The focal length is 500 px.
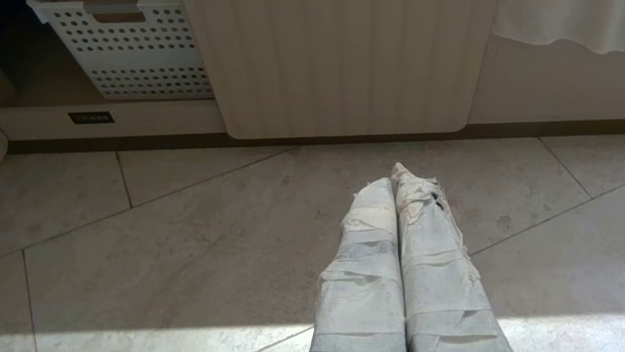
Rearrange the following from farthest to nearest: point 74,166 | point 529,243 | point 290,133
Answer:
point 74,166 → point 290,133 → point 529,243

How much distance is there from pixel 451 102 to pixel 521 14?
7.01 inches

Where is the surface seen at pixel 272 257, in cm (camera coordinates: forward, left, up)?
(81.0, 6.3, -13.2)

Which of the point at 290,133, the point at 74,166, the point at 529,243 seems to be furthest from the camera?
the point at 74,166

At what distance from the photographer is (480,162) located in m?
0.88

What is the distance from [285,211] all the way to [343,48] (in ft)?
0.95

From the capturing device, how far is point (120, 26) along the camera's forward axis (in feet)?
2.65

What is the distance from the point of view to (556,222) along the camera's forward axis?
794mm

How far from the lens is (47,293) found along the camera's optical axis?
81.1cm

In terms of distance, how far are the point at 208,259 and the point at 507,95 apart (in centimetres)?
56.2

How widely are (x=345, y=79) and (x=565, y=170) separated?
0.43m

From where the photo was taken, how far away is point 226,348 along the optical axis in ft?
2.38

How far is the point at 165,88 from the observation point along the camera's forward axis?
91.6 cm

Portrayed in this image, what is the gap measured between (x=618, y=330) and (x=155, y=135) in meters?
0.83

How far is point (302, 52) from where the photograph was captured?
741mm

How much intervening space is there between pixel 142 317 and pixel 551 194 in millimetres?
701

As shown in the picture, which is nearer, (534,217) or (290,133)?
(534,217)

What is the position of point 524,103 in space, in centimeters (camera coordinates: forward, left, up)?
(83.0, -36.1, 12.4)

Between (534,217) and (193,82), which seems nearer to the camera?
(534,217)

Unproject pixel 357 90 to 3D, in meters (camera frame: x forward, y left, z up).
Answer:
(0.798, -0.073, 0.135)

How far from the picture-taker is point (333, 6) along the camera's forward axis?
675mm

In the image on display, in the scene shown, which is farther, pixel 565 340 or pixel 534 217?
pixel 534 217

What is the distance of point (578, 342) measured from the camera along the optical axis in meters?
0.68
